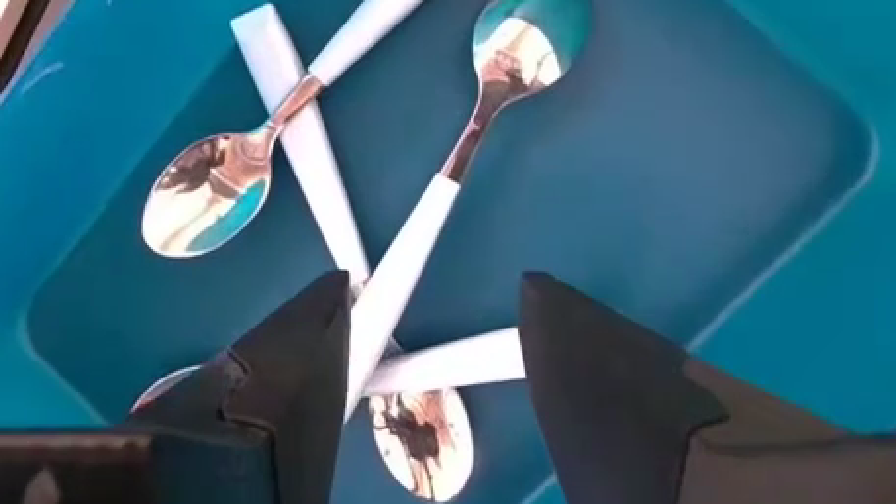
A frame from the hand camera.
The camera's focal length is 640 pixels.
Along the approach vector, what's the offset from the TCP to the white-handled spoons at (x=420, y=228) in meters?
I'd say 0.075 m.
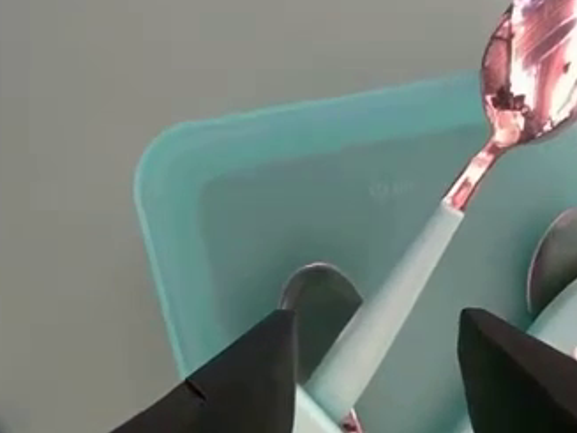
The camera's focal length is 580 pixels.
Along the approach vector, what's the offset from the TCP to the green tray at (x=173, y=193) in meters?
I'd say 0.125 m.
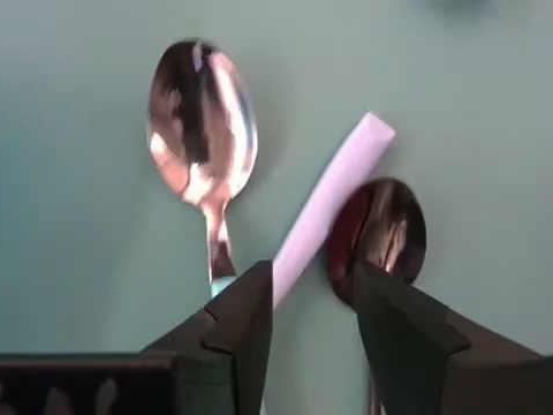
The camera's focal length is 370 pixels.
Along the approach vector, what's the offset from the TCP to the silver bowl at (x=203, y=115) in meters?
I'd say 0.041 m.
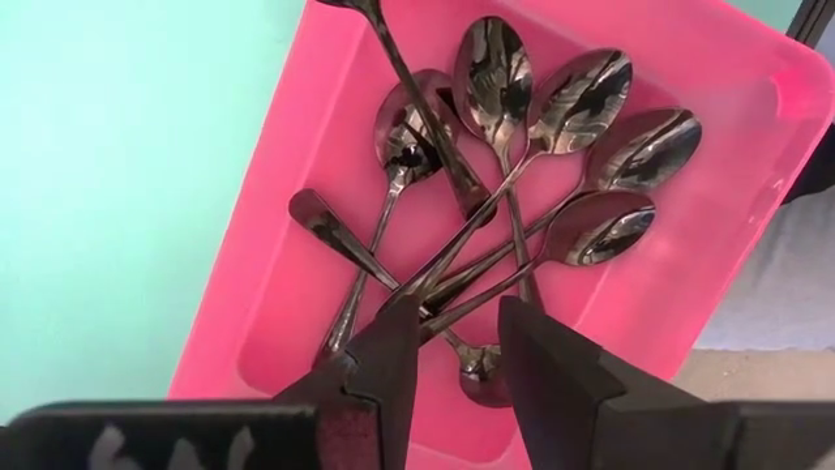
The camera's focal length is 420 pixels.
Along the approach vector, what's the offset from the TCP to the pink tray at (x=731, y=171) in meters?
I'd say 0.084 m.
